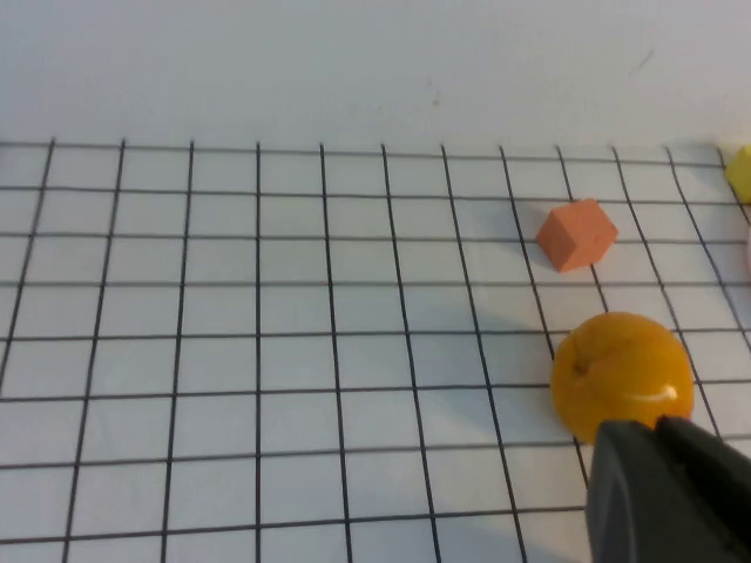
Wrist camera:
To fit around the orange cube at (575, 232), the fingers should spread 2 inches.
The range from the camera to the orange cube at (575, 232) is 21 inches.
